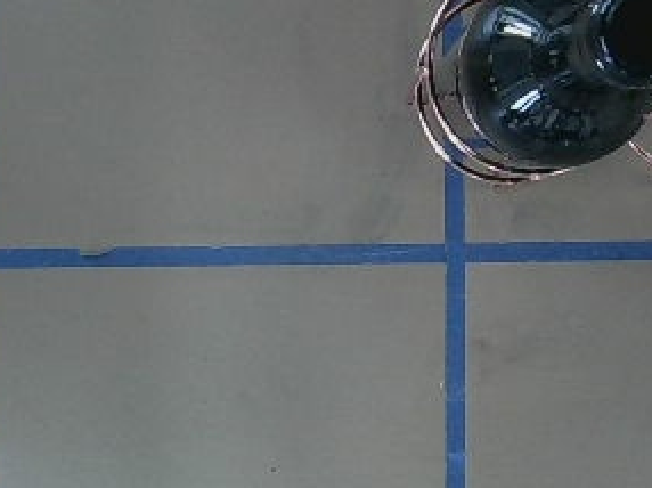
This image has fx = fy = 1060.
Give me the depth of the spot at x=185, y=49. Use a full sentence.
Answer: The photo places the spot at x=185, y=49 at a depth of 53.7 centimeters.
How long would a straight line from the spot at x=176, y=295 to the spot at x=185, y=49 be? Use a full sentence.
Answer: distance from the spot at x=176, y=295 to the spot at x=185, y=49 is roughly 12.3 centimeters
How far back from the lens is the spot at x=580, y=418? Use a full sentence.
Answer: Relative to the camera, the spot at x=580, y=418 sits at a depth of 53.1 centimeters.
